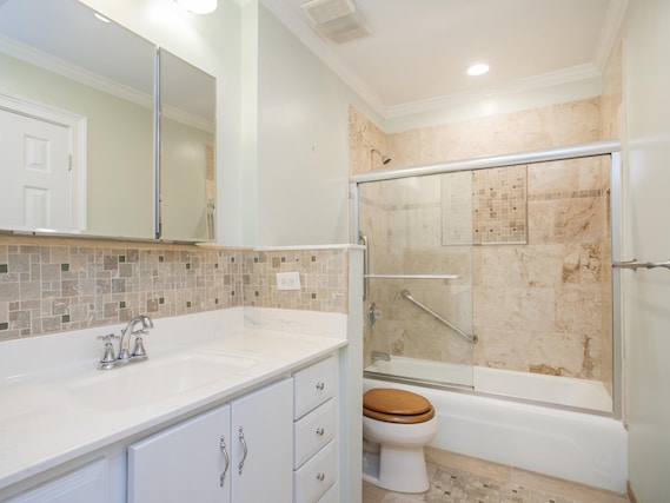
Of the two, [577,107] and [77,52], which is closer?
[77,52]

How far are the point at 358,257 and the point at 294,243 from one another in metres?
0.55

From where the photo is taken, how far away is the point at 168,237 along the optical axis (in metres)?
1.40

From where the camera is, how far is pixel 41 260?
41.4 inches

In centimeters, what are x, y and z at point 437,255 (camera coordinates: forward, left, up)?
(255, -71, -3)

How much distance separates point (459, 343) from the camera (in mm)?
2508

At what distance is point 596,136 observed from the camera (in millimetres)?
2681

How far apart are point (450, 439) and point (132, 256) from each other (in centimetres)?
201

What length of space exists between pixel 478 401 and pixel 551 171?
5.87 feet

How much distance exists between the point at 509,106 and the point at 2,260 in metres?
3.28

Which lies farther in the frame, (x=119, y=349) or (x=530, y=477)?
(x=530, y=477)

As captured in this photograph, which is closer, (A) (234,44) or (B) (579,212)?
(A) (234,44)

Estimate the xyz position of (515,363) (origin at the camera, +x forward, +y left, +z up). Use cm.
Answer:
(284, -138, -86)

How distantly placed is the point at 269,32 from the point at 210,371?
174 cm

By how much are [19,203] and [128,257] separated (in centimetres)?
38

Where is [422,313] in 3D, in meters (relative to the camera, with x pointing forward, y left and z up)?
(2.62, -0.62, -0.45)

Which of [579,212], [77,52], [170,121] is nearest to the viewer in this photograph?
[77,52]

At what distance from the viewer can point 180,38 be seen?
5.08 ft

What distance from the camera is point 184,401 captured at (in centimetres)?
84

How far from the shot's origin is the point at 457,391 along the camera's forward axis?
7.41ft

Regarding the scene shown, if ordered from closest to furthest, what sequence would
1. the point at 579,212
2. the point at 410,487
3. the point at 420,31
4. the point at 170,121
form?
the point at 170,121 < the point at 410,487 < the point at 420,31 < the point at 579,212

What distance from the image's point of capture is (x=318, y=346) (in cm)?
142

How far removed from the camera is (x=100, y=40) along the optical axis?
1.21 meters
